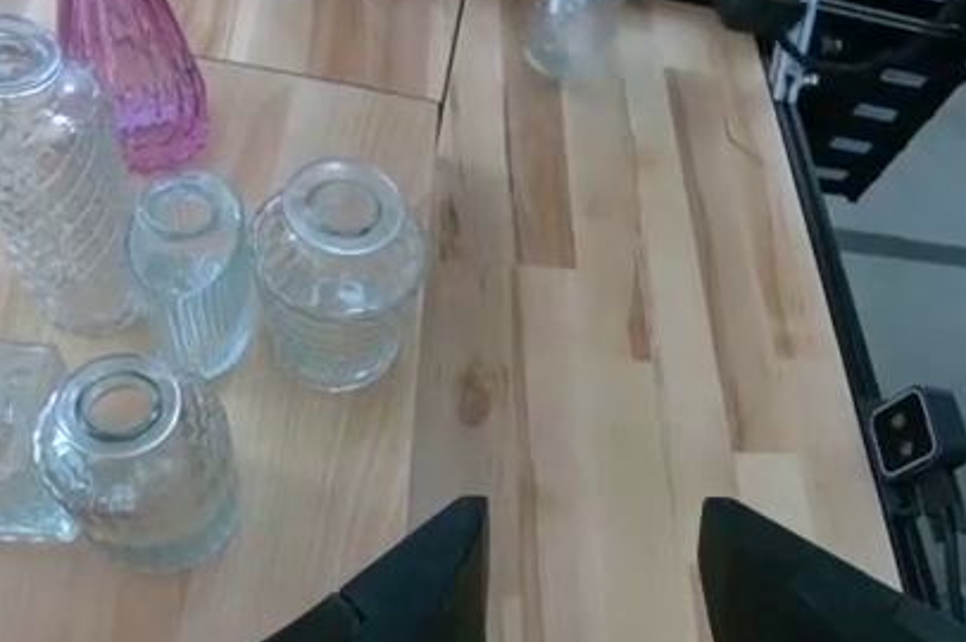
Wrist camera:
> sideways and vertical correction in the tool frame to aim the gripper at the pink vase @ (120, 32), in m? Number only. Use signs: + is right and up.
[-0.203, 0.094]
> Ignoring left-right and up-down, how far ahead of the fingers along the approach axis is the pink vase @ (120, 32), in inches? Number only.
11.4
